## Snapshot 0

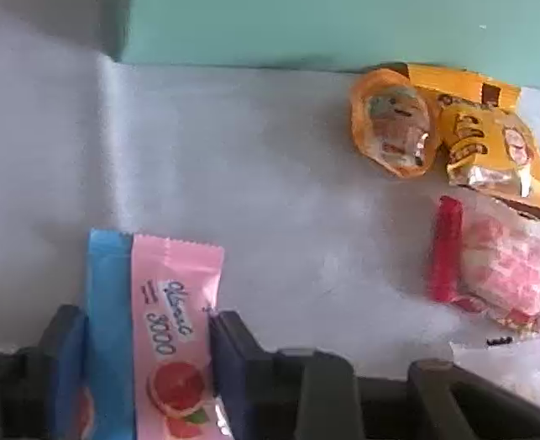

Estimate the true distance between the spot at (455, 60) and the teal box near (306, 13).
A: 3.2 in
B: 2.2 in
A: 3.2 in
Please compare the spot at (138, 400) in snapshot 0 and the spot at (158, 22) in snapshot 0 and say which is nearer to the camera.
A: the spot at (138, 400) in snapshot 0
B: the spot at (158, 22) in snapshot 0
A: the spot at (138, 400) in snapshot 0
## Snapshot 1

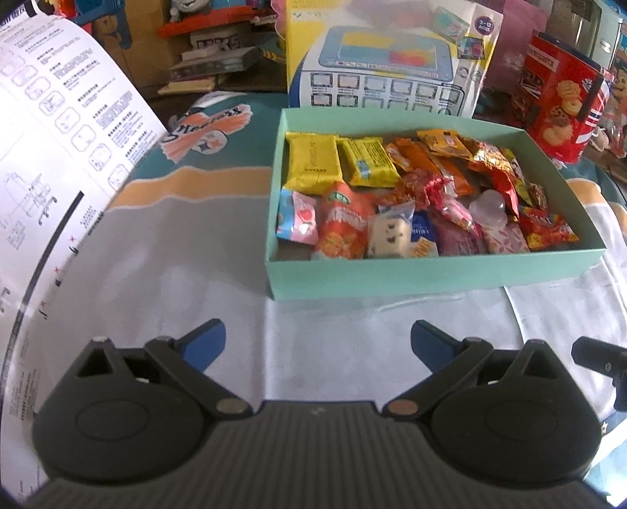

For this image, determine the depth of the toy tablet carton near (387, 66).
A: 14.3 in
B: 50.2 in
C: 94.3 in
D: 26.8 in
A: 14.3 in
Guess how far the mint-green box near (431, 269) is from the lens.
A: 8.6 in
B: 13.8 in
A: 8.6 in
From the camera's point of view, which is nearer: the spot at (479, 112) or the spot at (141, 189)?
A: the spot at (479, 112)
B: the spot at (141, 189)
B: the spot at (141, 189)
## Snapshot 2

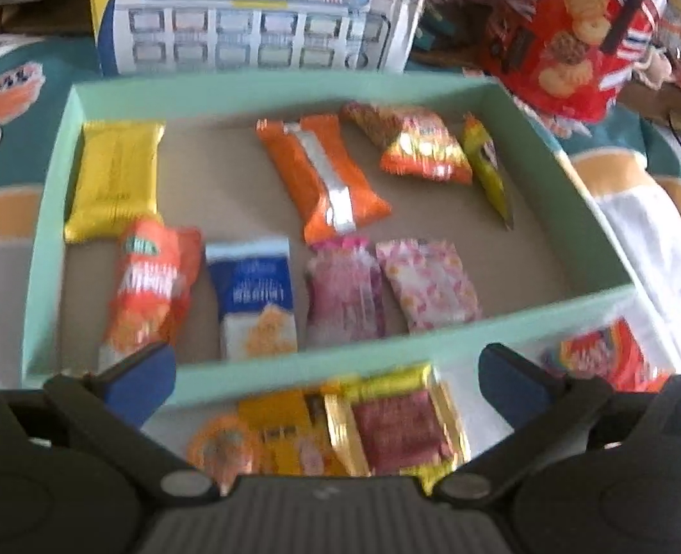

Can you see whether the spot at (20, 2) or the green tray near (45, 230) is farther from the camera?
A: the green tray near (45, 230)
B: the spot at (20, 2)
B: the spot at (20, 2)
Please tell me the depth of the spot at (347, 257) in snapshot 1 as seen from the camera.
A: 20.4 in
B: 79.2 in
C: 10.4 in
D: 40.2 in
C: 10.4 in
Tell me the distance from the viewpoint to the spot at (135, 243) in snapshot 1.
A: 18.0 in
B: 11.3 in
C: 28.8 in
B: 11.3 in
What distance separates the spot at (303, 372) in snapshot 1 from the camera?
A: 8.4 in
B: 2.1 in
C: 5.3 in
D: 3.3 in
A: 8.4 in
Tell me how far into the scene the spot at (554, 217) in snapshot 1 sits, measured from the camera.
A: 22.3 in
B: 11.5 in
B: 11.5 in
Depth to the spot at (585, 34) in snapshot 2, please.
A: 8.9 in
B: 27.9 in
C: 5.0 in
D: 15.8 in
D: 15.8 in
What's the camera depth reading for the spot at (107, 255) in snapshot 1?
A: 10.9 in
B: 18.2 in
A: 10.9 in
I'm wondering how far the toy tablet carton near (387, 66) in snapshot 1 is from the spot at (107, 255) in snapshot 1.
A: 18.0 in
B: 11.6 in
A: 18.0 in
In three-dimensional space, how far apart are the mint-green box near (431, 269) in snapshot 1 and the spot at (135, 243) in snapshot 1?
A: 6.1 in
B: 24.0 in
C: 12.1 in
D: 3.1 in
C: 12.1 in
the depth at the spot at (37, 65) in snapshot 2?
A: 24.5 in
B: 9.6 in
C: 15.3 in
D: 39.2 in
C: 15.3 in
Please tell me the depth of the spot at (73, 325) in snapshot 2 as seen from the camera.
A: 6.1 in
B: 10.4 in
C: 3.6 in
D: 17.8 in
B: 10.4 in
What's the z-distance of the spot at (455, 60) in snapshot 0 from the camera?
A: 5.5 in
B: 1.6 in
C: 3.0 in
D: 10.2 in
D: 10.2 in
